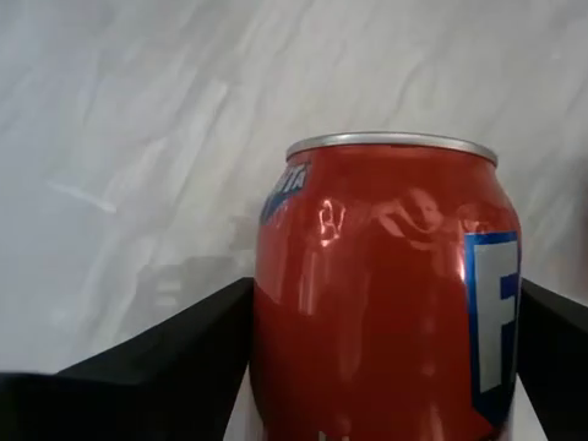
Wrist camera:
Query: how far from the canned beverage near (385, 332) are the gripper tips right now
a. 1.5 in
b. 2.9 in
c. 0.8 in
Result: a
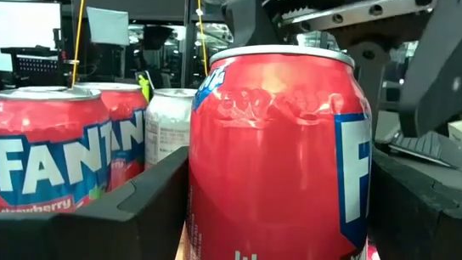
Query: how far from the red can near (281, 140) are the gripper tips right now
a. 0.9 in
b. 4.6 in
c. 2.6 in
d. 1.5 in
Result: d
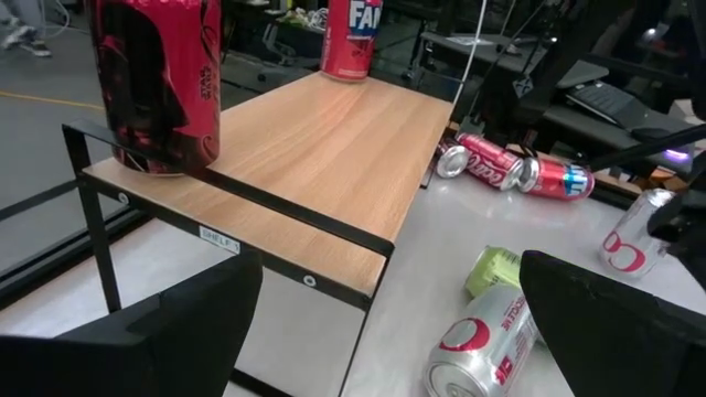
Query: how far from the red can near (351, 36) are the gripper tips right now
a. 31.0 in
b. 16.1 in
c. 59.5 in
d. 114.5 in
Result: b
